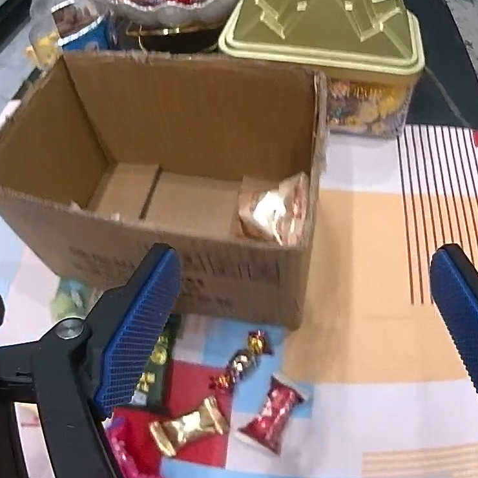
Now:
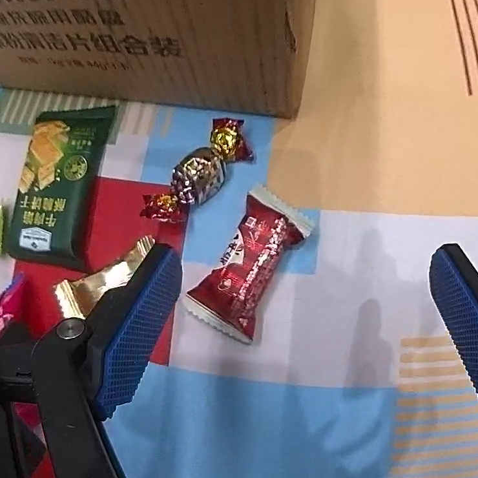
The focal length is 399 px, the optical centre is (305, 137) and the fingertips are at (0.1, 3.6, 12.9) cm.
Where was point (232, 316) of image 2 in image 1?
[265, 442]
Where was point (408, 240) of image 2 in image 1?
[370, 398]
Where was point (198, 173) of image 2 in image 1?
[243, 366]
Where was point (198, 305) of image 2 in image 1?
[245, 436]
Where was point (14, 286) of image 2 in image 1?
[118, 424]
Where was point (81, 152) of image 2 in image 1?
[162, 345]
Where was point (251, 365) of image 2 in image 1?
[275, 467]
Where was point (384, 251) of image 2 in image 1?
[356, 405]
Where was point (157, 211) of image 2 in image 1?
[218, 386]
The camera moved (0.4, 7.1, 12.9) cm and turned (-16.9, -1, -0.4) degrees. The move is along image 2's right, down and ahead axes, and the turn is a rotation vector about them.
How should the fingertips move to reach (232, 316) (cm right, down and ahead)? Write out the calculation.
In image 1: (265, 442)
Lens distortion: too large to triangulate
Estimated depth ≈ 14.7 cm
Right of the camera ≈ -2.9 cm
Down from the camera ≈ 7.2 cm
From the fingertips = (right, down, depth) − fingertips = (-2.9, 7.2, 14.7) − (0.1, 3.6, 12.9) = (-3.0, 3.6, 1.8) cm
Would the fingertips close on that exact spot? no
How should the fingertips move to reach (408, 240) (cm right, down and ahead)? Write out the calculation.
In image 1: (370, 398)
Lens distortion: too large to triangulate
Estimated depth ≈ 17.7 cm
Right of the camera ≈ 4.8 cm
Down from the camera ≈ 4.8 cm
From the fingertips = (right, down, depth) − fingertips = (4.8, 4.8, 17.7) − (0.1, 3.6, 12.9) = (4.7, 1.2, 4.8) cm
Would the fingertips close on that exact spot? no
